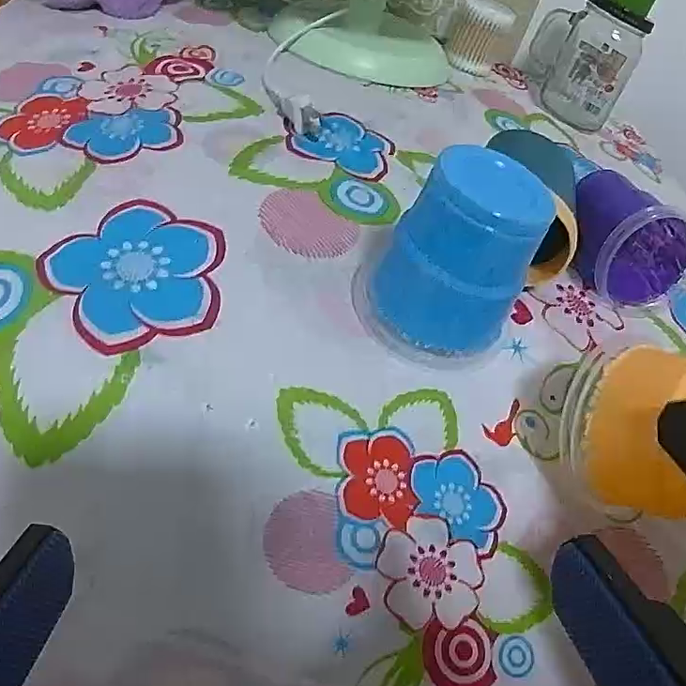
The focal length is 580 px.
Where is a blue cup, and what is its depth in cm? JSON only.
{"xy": [449, 274], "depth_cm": 22.1}
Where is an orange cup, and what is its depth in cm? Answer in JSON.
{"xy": [617, 405], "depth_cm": 19.8}
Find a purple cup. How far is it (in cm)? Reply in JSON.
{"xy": [617, 210], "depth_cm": 28.9}
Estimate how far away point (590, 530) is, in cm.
21.6
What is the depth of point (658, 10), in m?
0.505
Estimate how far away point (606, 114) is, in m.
0.486
